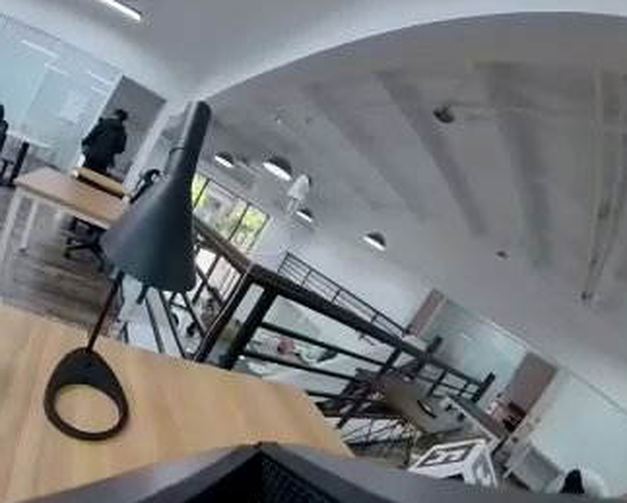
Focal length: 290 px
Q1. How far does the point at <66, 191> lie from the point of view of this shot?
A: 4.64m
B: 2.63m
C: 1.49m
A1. C

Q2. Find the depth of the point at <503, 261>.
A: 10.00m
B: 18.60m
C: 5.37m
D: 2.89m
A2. C

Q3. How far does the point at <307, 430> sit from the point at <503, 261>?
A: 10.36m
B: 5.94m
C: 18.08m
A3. B

